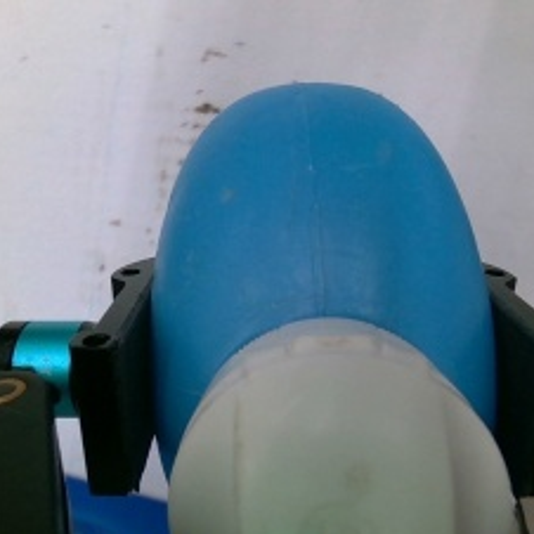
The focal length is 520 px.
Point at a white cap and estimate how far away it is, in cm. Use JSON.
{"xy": [341, 469], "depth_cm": 5.5}
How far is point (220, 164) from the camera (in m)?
0.09
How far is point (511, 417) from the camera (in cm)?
8.4
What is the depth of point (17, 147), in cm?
34.1
